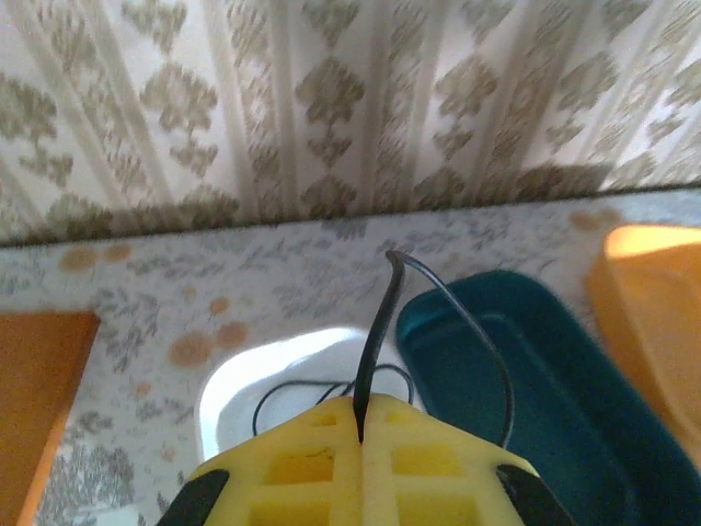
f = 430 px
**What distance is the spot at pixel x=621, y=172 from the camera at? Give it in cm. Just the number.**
58.2

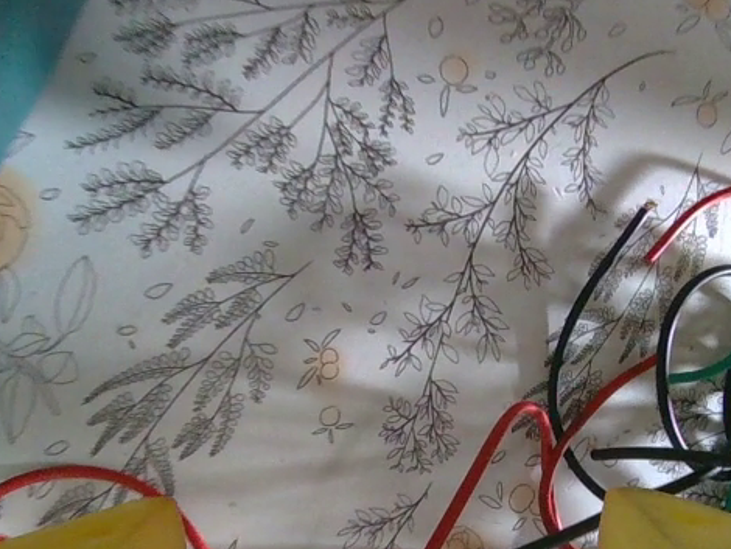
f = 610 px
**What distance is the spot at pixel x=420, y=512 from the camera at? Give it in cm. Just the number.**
17.2

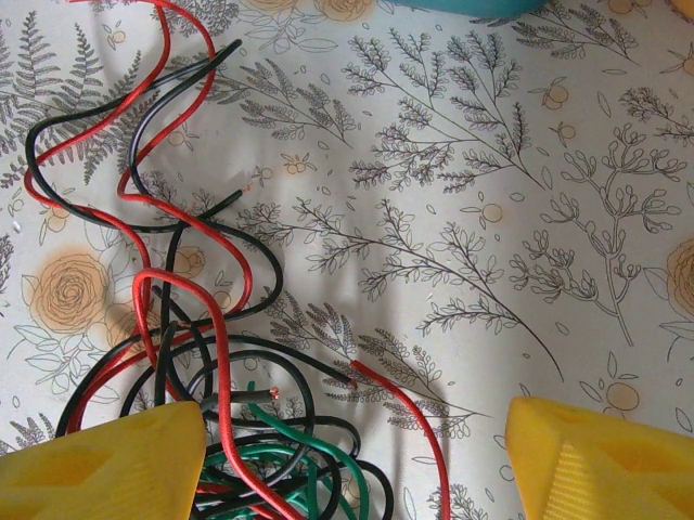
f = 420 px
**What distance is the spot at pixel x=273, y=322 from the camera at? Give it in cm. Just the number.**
19.1

